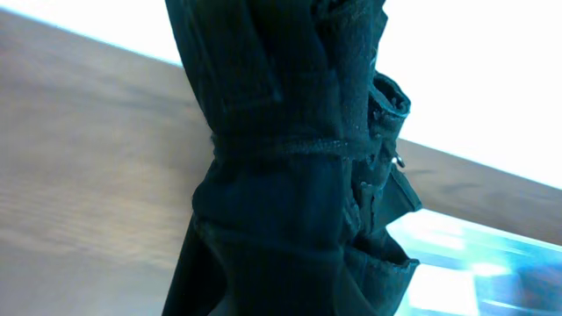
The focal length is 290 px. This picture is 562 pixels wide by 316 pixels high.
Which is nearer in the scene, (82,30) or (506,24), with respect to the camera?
(506,24)

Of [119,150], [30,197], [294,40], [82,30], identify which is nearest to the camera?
[294,40]

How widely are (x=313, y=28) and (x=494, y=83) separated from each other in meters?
0.555

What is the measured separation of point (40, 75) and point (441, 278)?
2.518 feet

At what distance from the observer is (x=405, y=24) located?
1.328ft

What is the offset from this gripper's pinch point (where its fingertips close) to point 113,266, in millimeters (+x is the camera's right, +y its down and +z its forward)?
(-225, 110, 281)

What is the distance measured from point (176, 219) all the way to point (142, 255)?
65 mm

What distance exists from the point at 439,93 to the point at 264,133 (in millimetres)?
540

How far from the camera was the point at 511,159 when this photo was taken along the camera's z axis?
0.664 metres

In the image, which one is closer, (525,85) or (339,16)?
(339,16)

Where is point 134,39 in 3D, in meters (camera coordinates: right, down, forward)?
(-0.259, -0.208, 0.495)

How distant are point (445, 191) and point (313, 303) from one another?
68.1 cm

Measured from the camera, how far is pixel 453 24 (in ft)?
1.301

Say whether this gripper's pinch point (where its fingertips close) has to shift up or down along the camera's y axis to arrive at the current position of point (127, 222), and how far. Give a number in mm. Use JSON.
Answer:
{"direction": "down", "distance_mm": 57}

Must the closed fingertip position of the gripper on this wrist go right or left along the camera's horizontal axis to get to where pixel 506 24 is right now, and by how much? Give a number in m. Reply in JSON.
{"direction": "right", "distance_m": 0.308}

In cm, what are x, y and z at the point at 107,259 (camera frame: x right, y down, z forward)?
(-23.5, 13.5, 37.8)

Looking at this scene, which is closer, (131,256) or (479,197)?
(131,256)

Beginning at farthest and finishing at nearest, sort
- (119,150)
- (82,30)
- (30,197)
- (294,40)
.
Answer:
(82,30) → (119,150) → (30,197) → (294,40)

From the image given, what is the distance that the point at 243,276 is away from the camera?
63 millimetres

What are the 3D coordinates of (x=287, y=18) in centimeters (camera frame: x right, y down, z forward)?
(0.1, -3.0, 6.0)

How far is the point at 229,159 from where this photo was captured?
7.3cm

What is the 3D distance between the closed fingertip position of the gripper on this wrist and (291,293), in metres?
0.034

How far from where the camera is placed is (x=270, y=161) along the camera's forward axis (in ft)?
0.227

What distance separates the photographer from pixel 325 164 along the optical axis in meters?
0.068

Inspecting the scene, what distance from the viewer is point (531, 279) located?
554 mm

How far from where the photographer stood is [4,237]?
1.160 ft

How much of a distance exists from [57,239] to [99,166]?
111 mm
